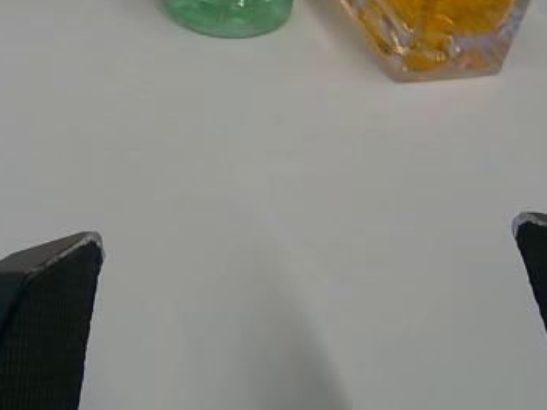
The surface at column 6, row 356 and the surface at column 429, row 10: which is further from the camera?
The surface at column 429, row 10.
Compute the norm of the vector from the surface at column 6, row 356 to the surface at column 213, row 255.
11.8 centimeters.
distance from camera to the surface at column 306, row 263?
18.3 centimeters.
